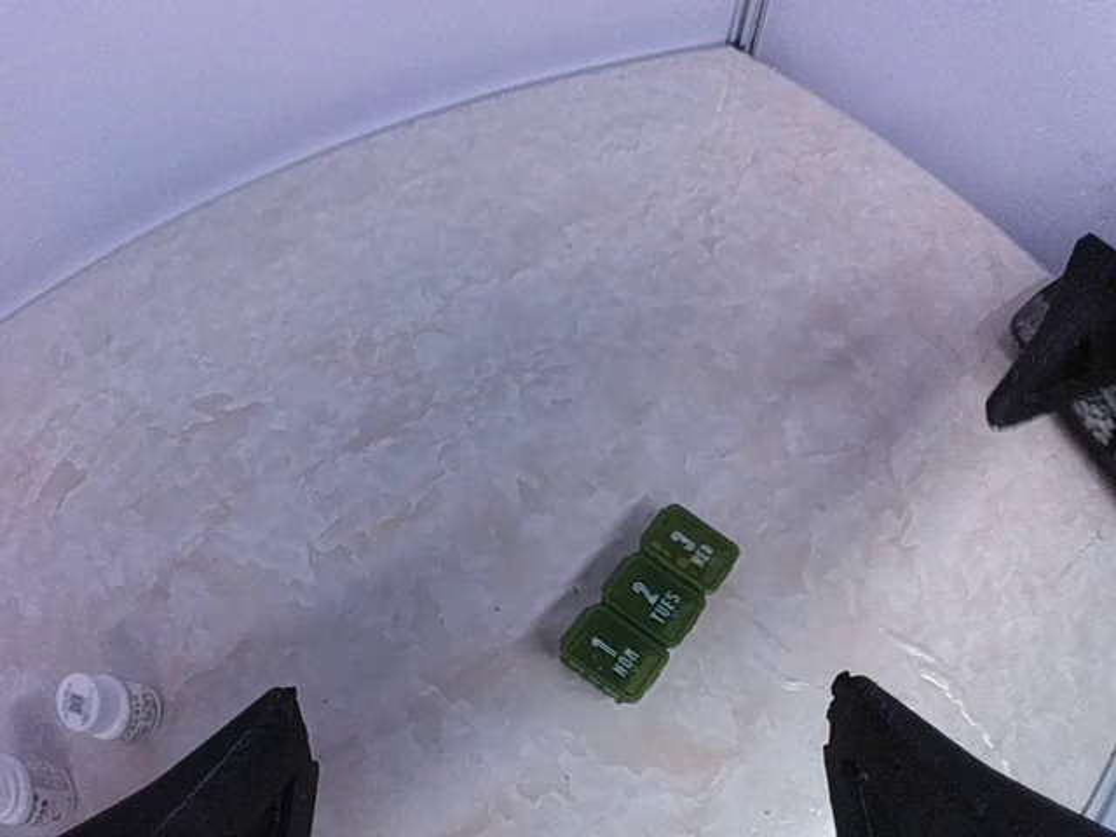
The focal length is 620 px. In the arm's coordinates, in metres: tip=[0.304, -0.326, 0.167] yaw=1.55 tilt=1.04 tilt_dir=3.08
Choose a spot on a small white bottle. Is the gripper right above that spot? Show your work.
Small white bottle: pixel (107, 707)
Going straight down, the gripper lands at: (539, 757)
Error right in the image ≈ -0.183 m
Error up in the image ≈ -0.004 m
Image right, in the arm's axes = (cos(yaw), sin(yaw)) = (cos(1.55), sin(1.55)) = (0.021, 1.000)
Image up, in the arm's axes = (-sin(yaw), cos(yaw)) = (-1.000, 0.021)
Move = error right * image right + error up * image up = -0.183 * (0.021, 1.000) + (-0.004) * (-1.000, 0.021) = (0.000, -0.183) m
Target = tip + move = (0.304, -0.326) + (0.000, -0.183) = (0.304, -0.509) m
Length of the move = sqrt(0.000^2 + (-0.183)^2) = 0.183 m
Lined up (within 0.02 m)? 0.183 >= 0.02, so no
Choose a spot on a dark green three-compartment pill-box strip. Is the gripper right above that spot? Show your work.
Dark green three-compartment pill-box strip: pixel (618, 640)
Going straight down, the gripper lands at: (539, 757)
Error right in the image ≈ 0.032 m
Error up in the image ≈ 0.047 m
Image right, in the arm's axes = (cos(yaw), sin(yaw)) = (cos(1.55), sin(1.55)) = (0.021, 1.000)
Image up, in the arm's axes = (-sin(yaw), cos(yaw)) = (-1.000, 0.021)
Move = error right * image right + error up * image up = 0.032 * (0.021, 1.000) + 0.047 * (-1.000, 0.021) = (-0.046, 0.033) m
Target = tip + move = (0.304, -0.326) + (-0.046, 0.033) = (0.258, -0.293) m
Length of the move = sqrt((-0.046)^2 + 0.033^2) = 0.057 m
Lined up (within 0.02 m)? 0.057 >= 0.02, so no
